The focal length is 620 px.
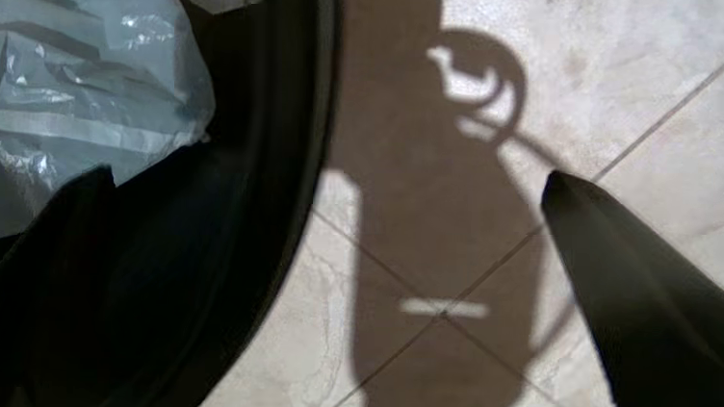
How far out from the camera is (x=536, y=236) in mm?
402

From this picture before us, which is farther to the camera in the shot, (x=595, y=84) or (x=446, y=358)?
(x=446, y=358)

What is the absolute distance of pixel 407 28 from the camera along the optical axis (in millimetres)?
354

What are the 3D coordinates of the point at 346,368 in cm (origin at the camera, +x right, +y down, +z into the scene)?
(-1.3, 11.9, 44.5)

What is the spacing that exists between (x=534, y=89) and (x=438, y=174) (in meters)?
0.073

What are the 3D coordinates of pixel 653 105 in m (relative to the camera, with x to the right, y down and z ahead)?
(0.162, -0.055, 0.367)

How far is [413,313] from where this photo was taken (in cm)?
42.6

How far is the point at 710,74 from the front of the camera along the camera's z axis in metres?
0.360

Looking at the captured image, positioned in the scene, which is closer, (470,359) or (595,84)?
(595,84)

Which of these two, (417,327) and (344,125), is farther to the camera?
(417,327)

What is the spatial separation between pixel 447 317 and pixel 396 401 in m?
0.081

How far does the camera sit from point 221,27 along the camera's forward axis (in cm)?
33.8

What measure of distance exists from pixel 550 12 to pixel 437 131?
0.288 feet

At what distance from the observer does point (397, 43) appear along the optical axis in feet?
1.172

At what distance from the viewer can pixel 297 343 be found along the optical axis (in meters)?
0.438

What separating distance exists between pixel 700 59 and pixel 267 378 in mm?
341

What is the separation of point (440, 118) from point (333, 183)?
7.6 centimetres

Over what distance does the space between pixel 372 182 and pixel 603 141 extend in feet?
0.446

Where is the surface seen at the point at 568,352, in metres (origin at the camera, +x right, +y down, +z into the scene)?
(0.138, 0.102, 0.435)

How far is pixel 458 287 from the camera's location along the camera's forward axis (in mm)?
417

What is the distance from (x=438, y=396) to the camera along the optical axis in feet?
1.484
